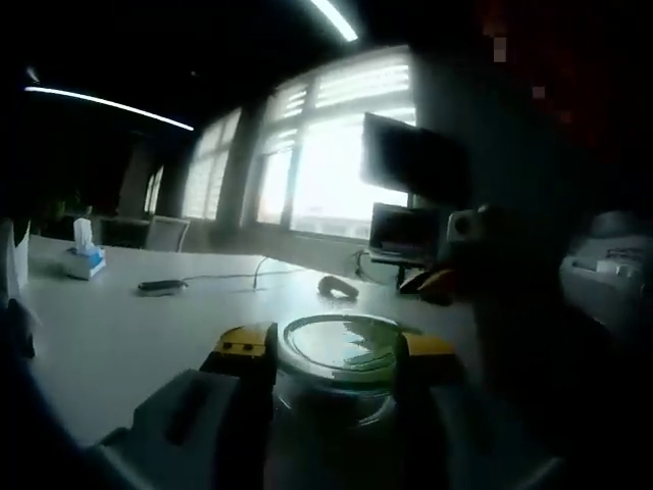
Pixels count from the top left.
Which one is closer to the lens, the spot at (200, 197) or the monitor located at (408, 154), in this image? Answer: the monitor located at (408, 154)
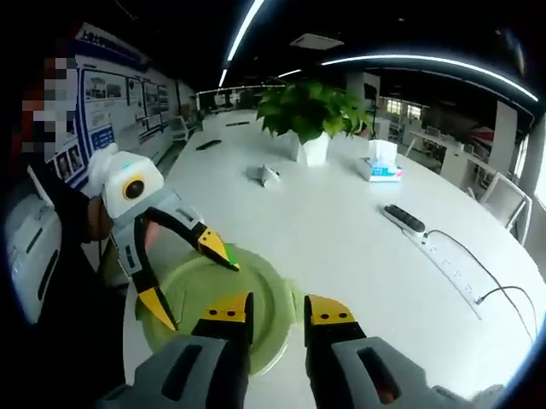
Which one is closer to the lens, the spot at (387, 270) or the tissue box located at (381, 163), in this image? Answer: the spot at (387, 270)
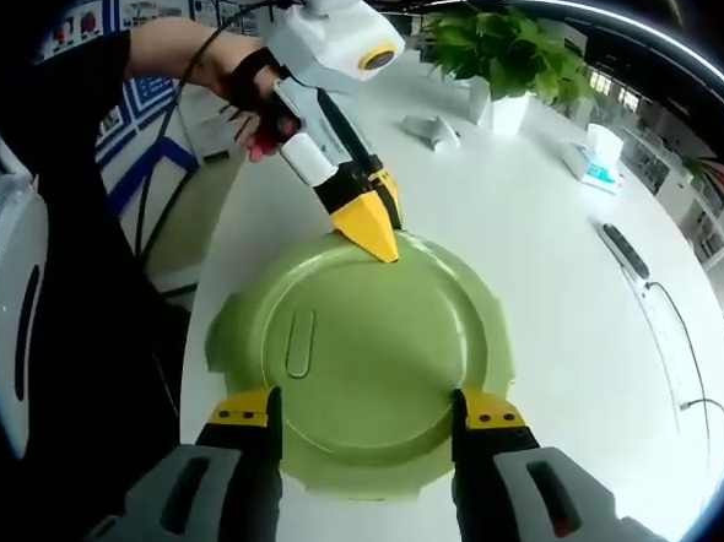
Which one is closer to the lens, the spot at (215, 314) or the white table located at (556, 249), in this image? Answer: the spot at (215, 314)
